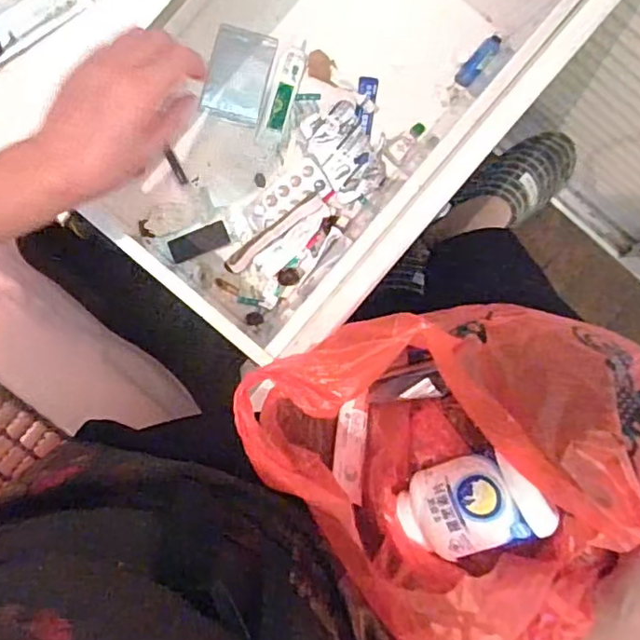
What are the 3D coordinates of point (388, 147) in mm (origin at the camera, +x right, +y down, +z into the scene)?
(70, -189, 626)

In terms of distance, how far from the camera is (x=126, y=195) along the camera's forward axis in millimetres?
591

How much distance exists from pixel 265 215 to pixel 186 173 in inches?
3.85

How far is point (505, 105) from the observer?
0.509 metres

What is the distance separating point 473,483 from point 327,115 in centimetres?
40.4

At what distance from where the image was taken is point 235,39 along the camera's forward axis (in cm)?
59.7

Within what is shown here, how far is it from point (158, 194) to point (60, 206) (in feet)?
0.831

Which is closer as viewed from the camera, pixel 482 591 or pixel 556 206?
pixel 482 591

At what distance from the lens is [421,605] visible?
351 millimetres

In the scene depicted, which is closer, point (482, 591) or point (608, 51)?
point (482, 591)

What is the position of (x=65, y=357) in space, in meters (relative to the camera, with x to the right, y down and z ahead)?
(-0.260, 0.037, 0.550)

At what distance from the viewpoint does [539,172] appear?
2.873 feet

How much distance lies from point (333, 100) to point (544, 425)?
400 mm

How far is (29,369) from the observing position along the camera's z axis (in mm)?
524

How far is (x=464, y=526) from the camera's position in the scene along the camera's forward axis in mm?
378

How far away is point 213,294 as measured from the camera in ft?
2.036

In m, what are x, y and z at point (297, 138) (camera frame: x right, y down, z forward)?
(-0.027, -0.199, 0.611)

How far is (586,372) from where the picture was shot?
382 millimetres

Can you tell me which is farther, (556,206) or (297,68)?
(556,206)

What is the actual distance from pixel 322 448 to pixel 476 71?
435mm

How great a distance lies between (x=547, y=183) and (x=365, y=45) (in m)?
0.395

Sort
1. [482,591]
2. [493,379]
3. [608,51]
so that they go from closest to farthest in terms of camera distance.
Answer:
[482,591], [493,379], [608,51]

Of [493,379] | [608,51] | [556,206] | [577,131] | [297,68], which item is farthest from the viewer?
[556,206]
